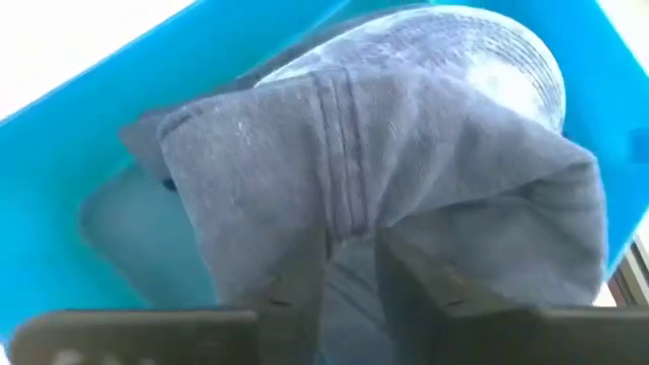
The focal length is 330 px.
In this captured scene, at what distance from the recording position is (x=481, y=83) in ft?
0.397

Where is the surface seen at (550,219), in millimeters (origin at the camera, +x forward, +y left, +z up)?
(101, -71, -11)

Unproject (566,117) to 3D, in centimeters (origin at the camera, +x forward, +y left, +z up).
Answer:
(19.3, -14.5, 4.0)

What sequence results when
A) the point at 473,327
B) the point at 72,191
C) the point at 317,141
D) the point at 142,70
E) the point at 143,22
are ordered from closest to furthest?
the point at 473,327 → the point at 317,141 → the point at 142,70 → the point at 72,191 → the point at 143,22

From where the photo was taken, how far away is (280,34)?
16.1cm

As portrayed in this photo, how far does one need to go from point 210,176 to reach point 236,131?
15 mm

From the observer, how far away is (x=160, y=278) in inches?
5.83

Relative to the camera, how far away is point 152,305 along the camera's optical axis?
145mm

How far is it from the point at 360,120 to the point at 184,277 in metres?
0.111

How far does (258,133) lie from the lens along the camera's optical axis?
9.3 cm

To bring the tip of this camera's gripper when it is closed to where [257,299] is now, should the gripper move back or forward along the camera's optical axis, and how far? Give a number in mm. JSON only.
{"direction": "back", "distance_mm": 48}

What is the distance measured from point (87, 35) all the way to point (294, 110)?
125mm

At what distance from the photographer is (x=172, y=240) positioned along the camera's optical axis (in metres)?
0.152

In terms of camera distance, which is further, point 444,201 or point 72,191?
point 72,191

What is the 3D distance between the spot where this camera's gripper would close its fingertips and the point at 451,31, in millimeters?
91

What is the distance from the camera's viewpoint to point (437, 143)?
0.311ft

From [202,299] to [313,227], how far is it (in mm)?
84

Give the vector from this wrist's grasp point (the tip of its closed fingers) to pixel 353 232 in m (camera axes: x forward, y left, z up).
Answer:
(-0.012, 0.001, 0.004)

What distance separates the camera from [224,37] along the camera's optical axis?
134 mm

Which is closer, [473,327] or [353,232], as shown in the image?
[473,327]

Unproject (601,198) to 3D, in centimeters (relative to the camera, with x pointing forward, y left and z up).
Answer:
(9.6, -8.2, -0.4)

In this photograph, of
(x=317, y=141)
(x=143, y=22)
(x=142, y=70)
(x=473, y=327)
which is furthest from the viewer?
(x=143, y=22)

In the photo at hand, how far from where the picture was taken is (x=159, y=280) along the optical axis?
148 mm

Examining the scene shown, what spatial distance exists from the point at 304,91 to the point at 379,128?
2.4 cm

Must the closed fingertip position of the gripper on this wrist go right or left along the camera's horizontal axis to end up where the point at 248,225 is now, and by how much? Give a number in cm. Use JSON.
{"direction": "left", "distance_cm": 3.2}

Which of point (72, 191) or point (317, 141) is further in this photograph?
point (72, 191)

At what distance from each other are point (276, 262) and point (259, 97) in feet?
0.156
